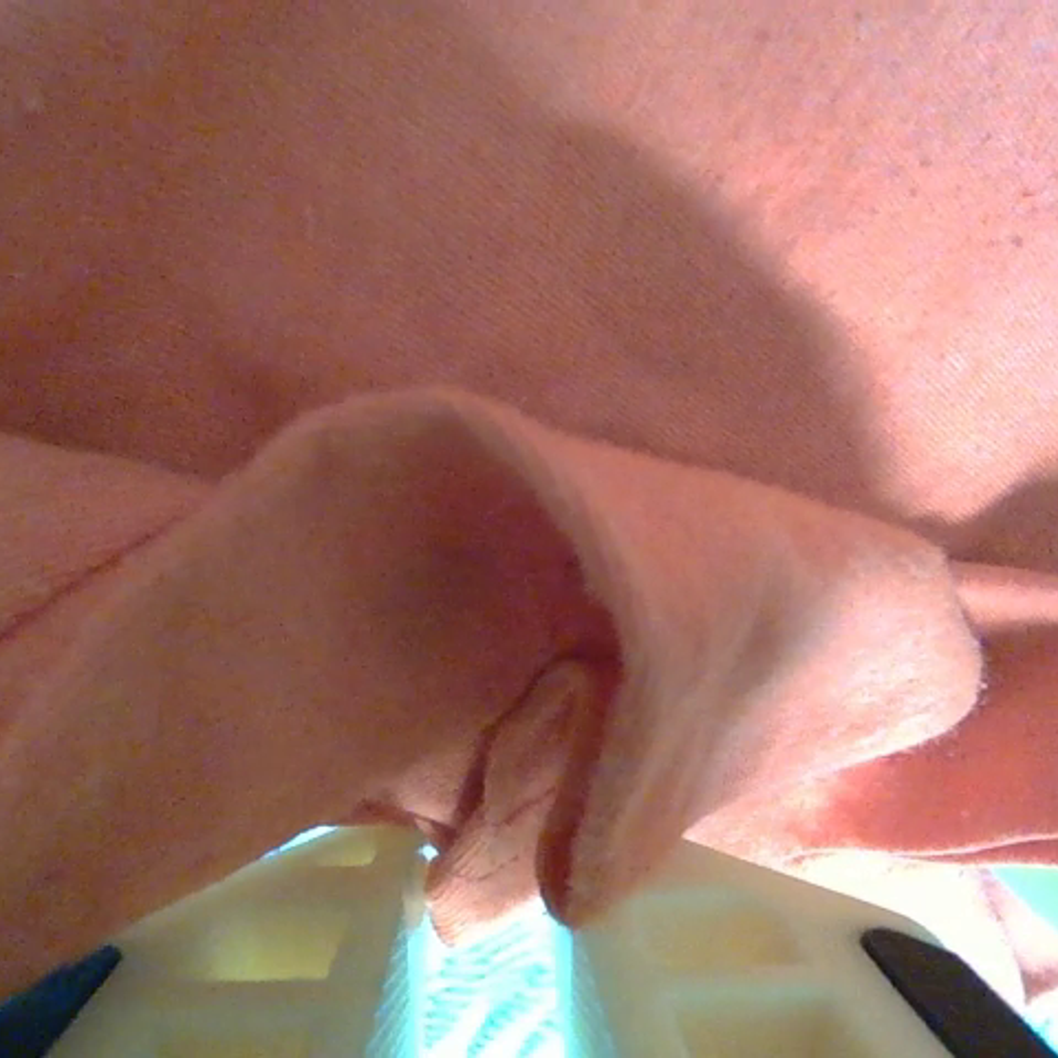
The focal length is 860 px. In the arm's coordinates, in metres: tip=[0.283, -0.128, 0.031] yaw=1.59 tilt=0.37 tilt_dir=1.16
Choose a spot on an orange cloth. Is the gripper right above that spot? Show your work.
Orange cloth: at (754, 545)
Where the gripper would land: (491, 844)
Offset right in the picture ~ 0.027 m
Offset up in the picture ~ 0.034 m
Picture right, in the arm's axes = (cos(yaw), sin(yaw)) = (cos(1.59), sin(1.59)) = (-0.019, 1.000)
Picture up, in the arm's axes = (-sin(yaw), cos(yaw)) = (-1.000, -0.019)
Move = offset right * picture right + offset up * picture up = 0.027 * (-0.019, 1.000) + 0.034 * (-1.000, -0.019) = (-0.035, 0.026) m
Target = tip + move = (0.283, -0.128) + (-0.035, 0.026) = (0.248, -0.102) m
Distance to move = sqrt((-0.035)**2 + 0.026**2) = 0.044 m
Lined up (within 0.02 m)? 0.044 >= 0.02, so no
